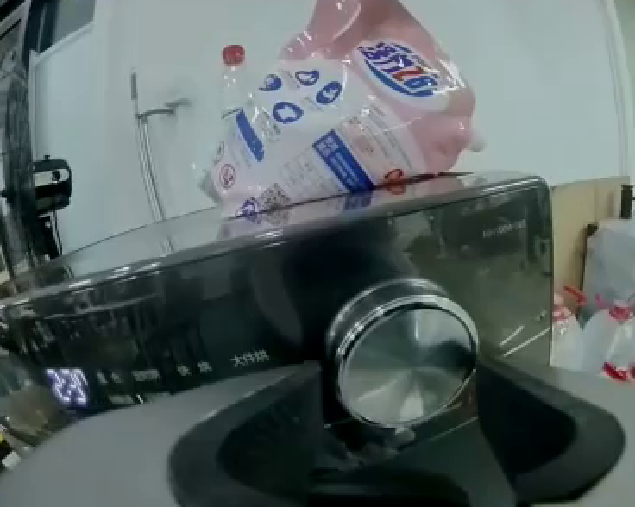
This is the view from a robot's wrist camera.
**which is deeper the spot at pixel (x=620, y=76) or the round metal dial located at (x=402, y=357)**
The spot at pixel (x=620, y=76).

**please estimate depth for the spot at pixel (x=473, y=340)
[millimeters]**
98 mm.

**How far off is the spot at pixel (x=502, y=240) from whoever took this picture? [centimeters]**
10.2 cm.

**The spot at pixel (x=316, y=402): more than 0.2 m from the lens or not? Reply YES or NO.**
NO.

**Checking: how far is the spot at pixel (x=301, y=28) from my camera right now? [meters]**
0.678 m.

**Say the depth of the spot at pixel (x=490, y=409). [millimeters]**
69 mm.

